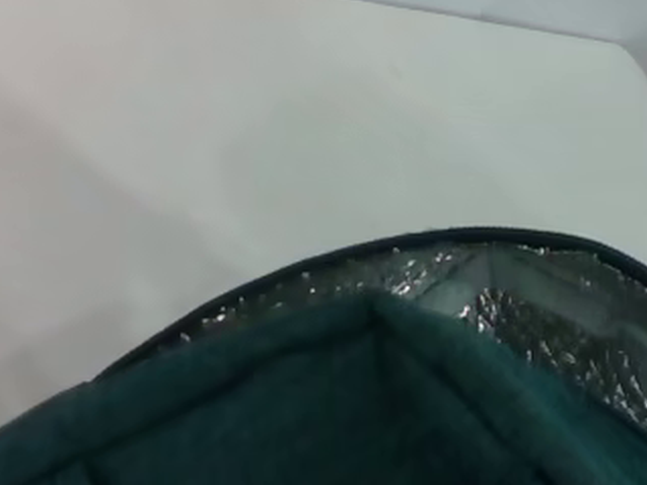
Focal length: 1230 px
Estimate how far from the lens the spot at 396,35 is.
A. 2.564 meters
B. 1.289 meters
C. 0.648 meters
C
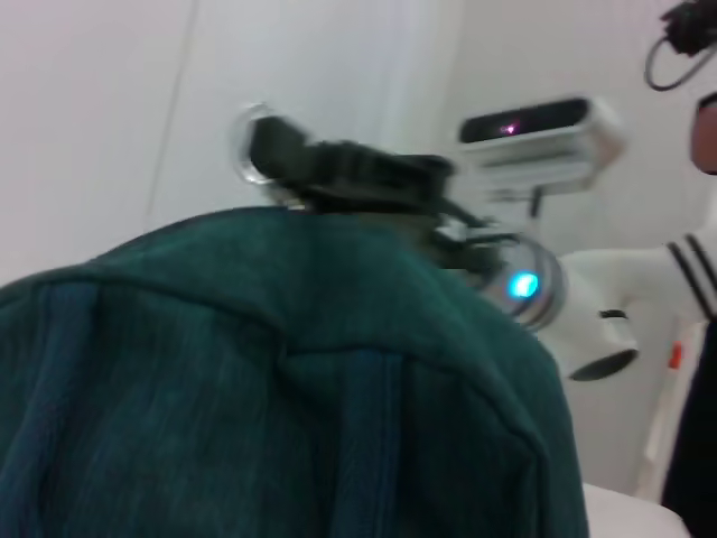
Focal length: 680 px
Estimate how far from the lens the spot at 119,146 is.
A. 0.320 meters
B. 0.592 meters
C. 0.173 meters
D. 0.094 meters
B
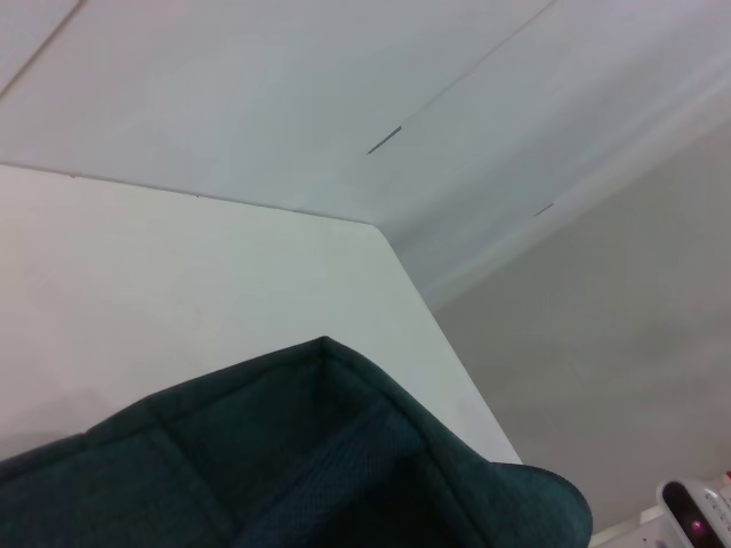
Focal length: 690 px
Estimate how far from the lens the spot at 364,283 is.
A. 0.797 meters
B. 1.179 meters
A
